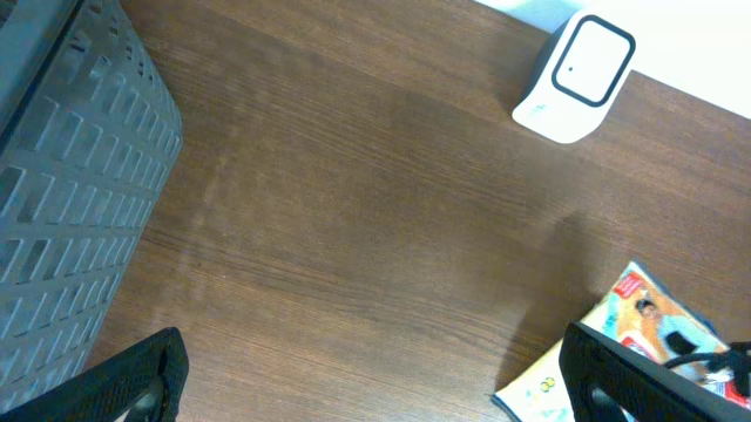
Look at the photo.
(1) Operator question: is the grey lattice crate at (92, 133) on the right of the gripper? Answer yes or no.
Solution: no
(2) How far is the grey lattice crate beyond where the jaws currently end, along the gripper axis?
Solution: roughly 15.7 cm
(3) How much do I need to move up or down, in my own frame, to center the gripper on the grey lattice crate?
Solution: up: 1.4 cm
